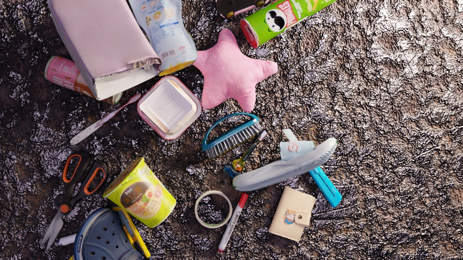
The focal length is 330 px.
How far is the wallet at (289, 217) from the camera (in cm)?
78.3
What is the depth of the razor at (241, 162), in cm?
76.3
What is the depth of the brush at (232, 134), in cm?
73.8
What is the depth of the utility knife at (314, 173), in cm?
78.5
